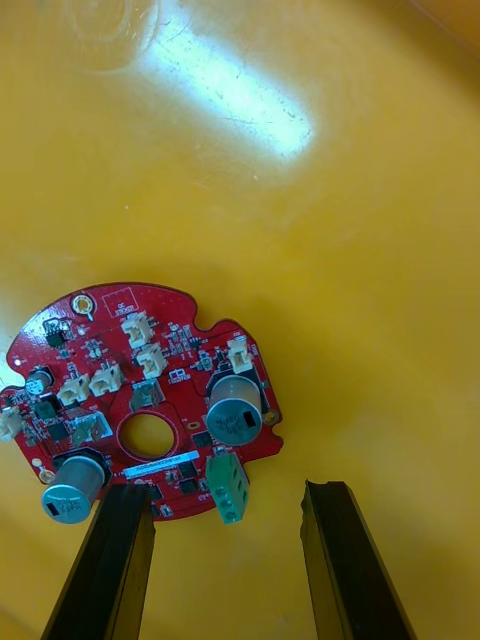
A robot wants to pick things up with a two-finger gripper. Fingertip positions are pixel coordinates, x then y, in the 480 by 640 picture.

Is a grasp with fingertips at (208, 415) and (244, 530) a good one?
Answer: No

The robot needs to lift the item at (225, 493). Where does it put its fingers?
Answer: [[187, 493], [272, 463]]

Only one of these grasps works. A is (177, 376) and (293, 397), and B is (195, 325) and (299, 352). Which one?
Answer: A

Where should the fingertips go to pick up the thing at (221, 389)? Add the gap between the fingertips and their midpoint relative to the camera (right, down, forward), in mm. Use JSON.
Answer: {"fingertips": [[173, 381], [295, 393]], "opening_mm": 38, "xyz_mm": [1, 24, 121]}

